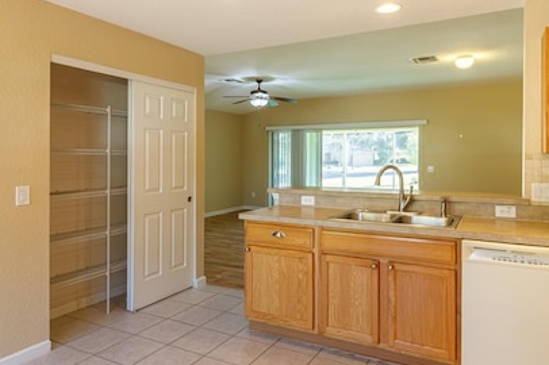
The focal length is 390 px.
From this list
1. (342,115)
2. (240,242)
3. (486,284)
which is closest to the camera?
(486,284)

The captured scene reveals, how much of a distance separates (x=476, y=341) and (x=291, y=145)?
6910 millimetres

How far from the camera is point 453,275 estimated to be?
7.48 feet

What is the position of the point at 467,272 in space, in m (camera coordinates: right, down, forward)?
(1.09, 0.50, 2.22)

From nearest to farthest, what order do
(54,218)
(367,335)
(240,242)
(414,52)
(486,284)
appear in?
(486,284), (367,335), (54,218), (414,52), (240,242)

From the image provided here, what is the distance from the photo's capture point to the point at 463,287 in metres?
2.24

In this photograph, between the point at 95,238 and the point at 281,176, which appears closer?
the point at 95,238

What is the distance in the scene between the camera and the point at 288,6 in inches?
104

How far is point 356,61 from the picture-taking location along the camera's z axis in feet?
16.0

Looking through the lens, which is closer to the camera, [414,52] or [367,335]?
[367,335]

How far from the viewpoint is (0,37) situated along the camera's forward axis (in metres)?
2.44

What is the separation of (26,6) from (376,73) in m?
4.42

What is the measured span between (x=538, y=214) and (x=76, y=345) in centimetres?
328

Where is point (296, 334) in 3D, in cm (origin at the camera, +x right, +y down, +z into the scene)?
(17, 108, 290)

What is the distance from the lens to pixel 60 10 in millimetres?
2727

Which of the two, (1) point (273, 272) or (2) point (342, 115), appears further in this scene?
(2) point (342, 115)

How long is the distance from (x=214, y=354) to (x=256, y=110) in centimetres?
686

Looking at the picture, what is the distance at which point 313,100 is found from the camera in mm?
8279

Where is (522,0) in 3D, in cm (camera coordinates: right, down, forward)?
(164, -121, 245)

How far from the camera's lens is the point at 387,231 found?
2.45 metres

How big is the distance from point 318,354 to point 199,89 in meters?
2.67

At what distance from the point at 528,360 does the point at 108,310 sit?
3117 millimetres

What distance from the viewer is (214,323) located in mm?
3236
